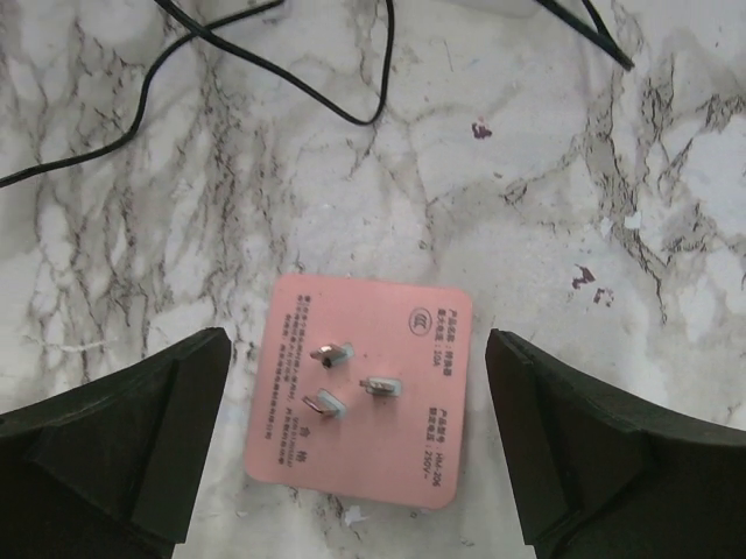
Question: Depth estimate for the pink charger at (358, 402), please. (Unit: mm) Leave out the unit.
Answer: 126

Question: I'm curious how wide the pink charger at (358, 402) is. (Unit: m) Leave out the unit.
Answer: 0.059

